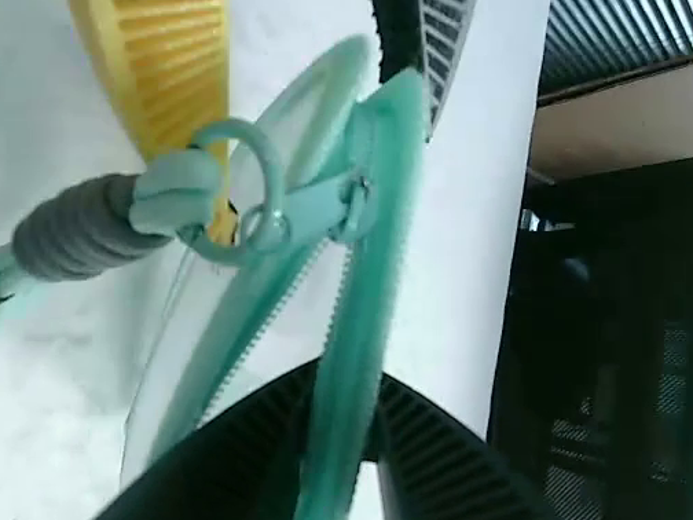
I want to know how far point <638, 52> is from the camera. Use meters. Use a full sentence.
The z-distance from the camera to point <638, 52> is 1.077 meters.

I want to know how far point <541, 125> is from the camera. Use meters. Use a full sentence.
The z-distance from the camera to point <541, 125> is 1.239 meters.

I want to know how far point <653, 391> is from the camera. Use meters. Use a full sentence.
The z-distance from the camera to point <653, 391> is 0.552 meters.

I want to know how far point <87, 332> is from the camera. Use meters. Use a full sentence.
The z-distance from the camera to point <87, 332> is 0.287 meters.

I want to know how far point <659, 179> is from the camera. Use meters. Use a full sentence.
The z-distance from the camera to point <659, 179> is 1.485 meters.

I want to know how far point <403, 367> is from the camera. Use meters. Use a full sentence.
The z-distance from the camera to point <403, 367> is 0.459 meters.

